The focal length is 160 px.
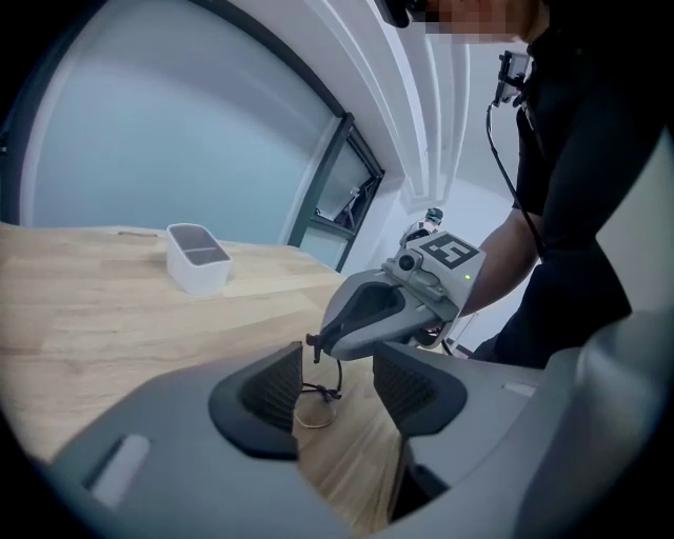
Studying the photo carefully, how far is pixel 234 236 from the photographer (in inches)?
35.96

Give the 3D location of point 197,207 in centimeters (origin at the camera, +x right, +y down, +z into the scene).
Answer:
(-74.0, -32.0, 65.7)

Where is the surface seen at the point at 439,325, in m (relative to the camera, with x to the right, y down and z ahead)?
(0.102, 0.058, 0.136)

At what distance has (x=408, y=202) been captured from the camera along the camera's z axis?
7.443 ft

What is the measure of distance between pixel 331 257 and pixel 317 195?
2.832 feet

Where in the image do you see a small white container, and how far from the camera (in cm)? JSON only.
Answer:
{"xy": [196, 257], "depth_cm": 24.8}

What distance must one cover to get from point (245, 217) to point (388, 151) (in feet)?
4.65

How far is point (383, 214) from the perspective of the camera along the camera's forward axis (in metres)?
1.82

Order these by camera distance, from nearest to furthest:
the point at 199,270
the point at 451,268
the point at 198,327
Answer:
the point at 451,268
the point at 198,327
the point at 199,270

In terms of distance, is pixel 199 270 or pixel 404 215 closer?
pixel 199 270

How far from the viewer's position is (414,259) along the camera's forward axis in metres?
0.16

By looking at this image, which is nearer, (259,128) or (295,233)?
(259,128)

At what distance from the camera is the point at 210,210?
71.9 cm

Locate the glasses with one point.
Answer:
[315,405]

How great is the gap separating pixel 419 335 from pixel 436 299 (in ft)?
0.14

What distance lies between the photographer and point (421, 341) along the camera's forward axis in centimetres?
15.3

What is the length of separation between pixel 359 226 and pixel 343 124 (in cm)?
114.9

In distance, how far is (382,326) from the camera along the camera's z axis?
4.85 inches

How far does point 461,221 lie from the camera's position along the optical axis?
2.13m
